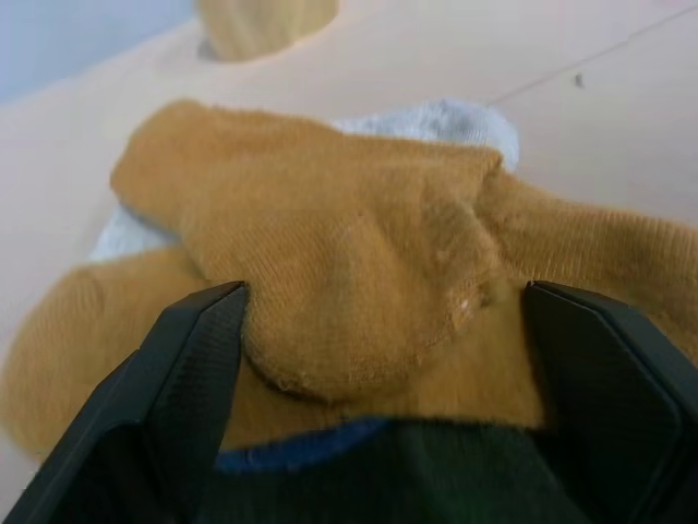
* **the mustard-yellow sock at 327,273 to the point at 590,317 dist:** 53 mm
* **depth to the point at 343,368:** 83 mm
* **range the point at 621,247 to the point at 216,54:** 405 mm
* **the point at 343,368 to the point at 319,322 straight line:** 11 mm
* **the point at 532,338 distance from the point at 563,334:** 10 mm
